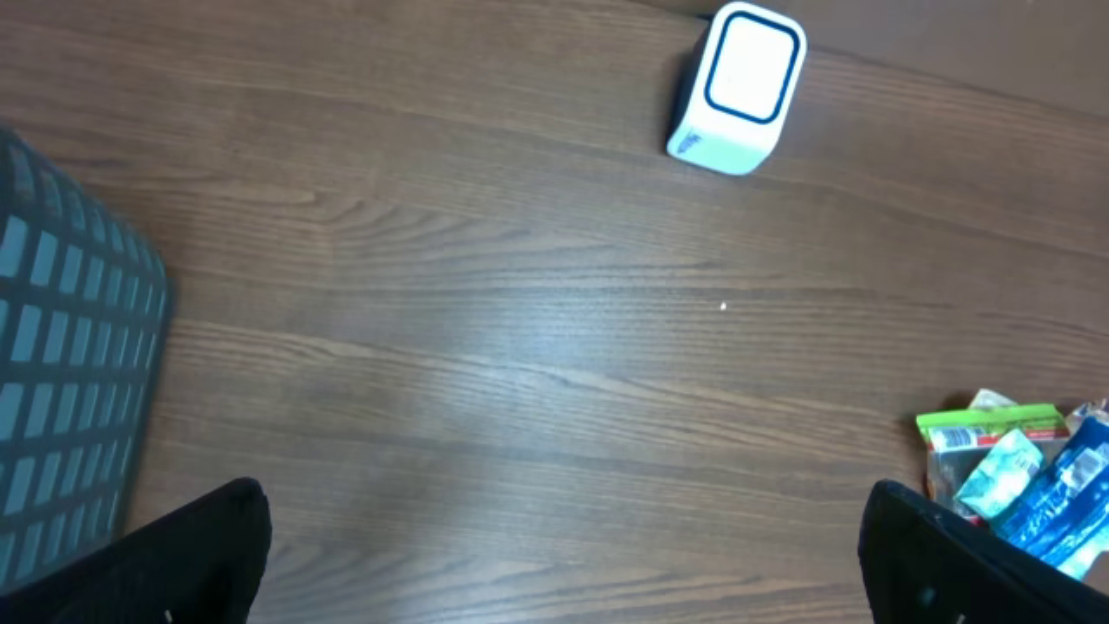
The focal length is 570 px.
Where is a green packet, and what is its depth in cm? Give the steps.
Position in the image: (960, 430)
Edge pixels: (921, 434), (1063, 419)
Apparent span = √((1063 − 921)² + (434 − 419)²) = 143 px
Actual span ≈ 13.9 cm
Distance = focal length × actual span / apparent span = 570 × 13.9 / 143 = 55.4 cm
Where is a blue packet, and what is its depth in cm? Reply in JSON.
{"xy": [1052, 519], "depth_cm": 47.4}
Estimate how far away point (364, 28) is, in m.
0.51
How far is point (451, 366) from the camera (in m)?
0.48
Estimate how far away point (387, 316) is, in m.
0.47
